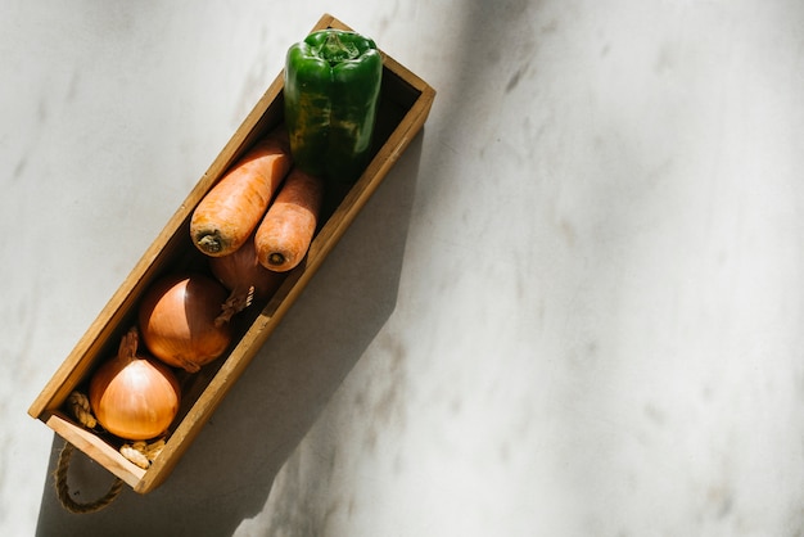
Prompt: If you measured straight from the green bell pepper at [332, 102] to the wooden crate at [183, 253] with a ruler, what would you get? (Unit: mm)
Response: 180 mm

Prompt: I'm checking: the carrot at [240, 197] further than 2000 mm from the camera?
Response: no

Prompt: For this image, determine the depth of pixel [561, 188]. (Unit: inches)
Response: 47 in

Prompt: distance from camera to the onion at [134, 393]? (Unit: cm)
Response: 106 cm

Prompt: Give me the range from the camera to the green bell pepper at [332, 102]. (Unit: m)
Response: 1.04 m

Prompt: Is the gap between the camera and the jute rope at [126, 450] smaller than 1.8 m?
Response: yes

